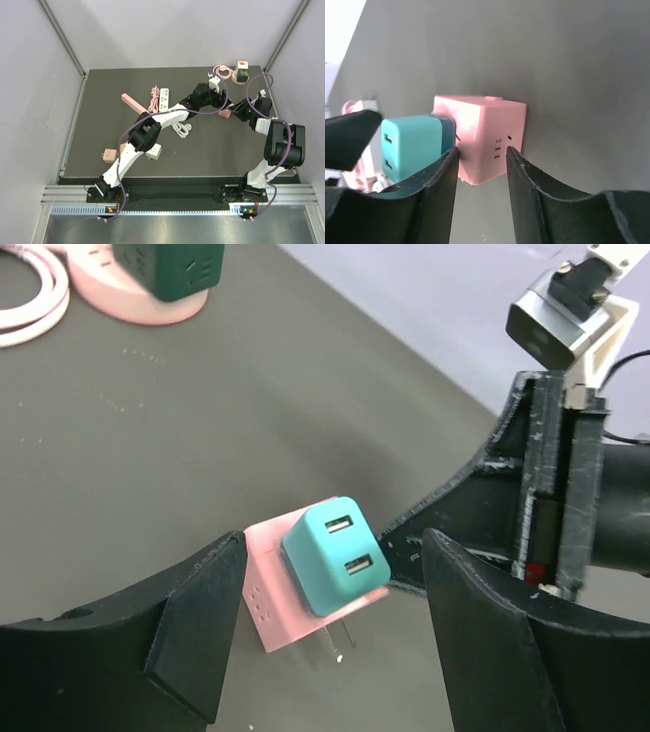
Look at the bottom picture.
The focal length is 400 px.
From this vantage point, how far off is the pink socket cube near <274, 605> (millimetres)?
Estimated at 191 millimetres.
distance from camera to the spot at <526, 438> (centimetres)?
I'd estimate 16.2 centimetres.
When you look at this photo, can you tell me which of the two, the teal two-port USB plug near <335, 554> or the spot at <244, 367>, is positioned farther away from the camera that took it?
Probably the spot at <244, 367>.
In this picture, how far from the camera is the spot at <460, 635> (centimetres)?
10.3 centimetres.
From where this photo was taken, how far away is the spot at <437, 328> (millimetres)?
Somewhere near 424 millimetres.
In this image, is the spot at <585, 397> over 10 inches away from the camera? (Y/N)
N.
